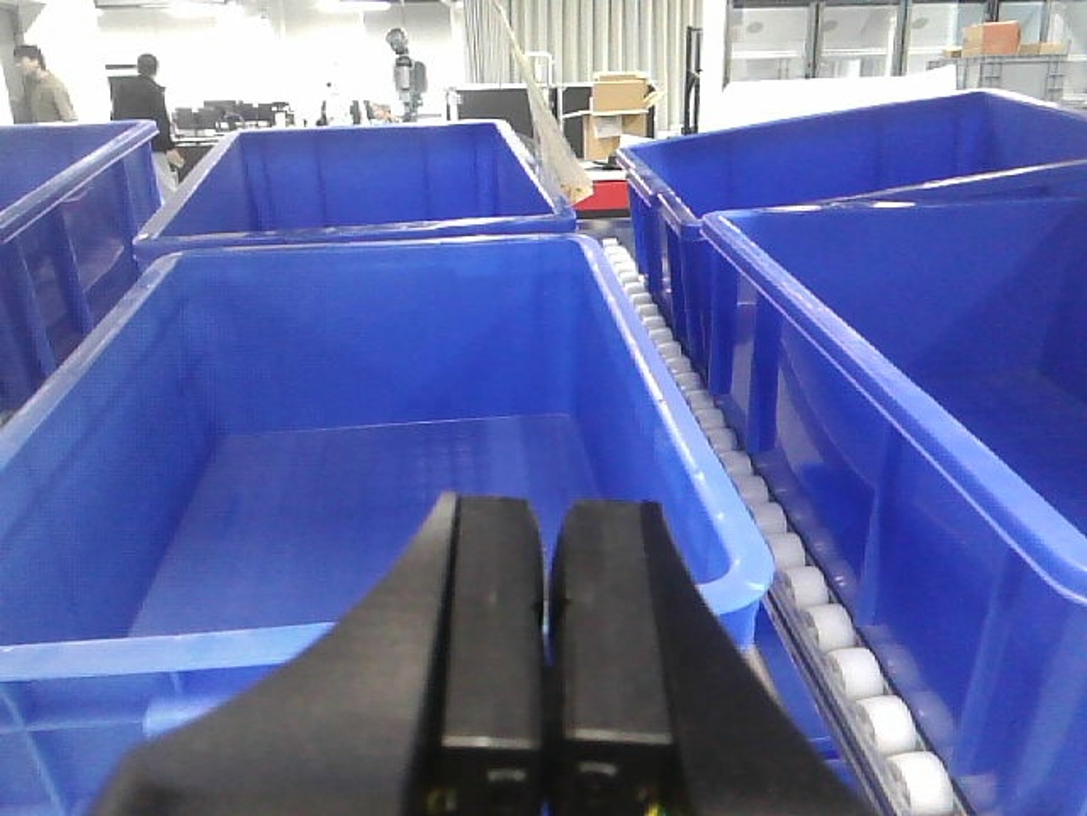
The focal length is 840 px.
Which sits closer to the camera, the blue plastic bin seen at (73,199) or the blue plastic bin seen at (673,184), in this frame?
Looks like the blue plastic bin seen at (73,199).
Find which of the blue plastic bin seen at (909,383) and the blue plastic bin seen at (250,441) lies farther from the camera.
The blue plastic bin seen at (250,441) is deeper.
